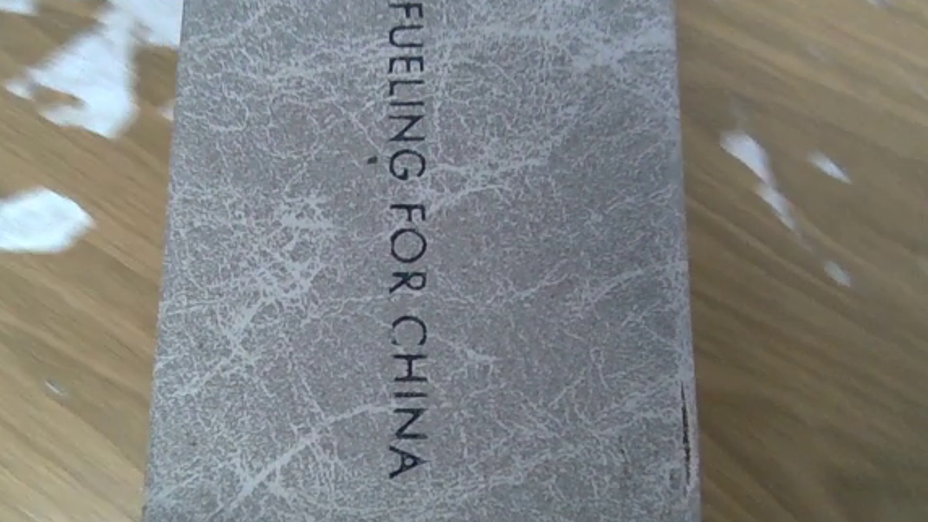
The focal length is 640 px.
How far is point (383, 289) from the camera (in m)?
0.075
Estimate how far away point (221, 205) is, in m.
0.077
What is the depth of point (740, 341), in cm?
14.4
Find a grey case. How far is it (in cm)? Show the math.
Pixel: (425, 508)
Endpoints: (159, 338), (690, 338)
Apparent size = 690 - 159 = 531 px
Physical size ≈ 6.2 cm
Distance = focal length × physical size / apparent size = 640 × 6.2 / 531 = 7.5 cm
